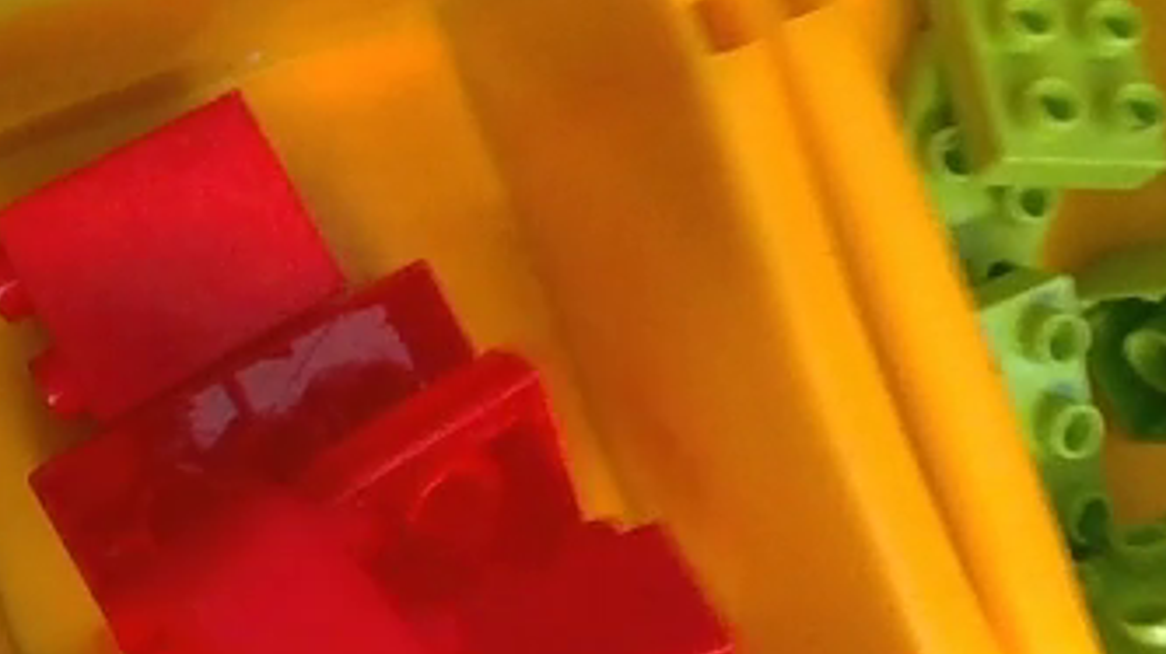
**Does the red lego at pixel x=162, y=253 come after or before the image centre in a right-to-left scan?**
After.

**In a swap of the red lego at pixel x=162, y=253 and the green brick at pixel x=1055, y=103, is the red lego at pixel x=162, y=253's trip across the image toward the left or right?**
Right.

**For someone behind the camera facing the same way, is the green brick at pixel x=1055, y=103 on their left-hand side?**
No.

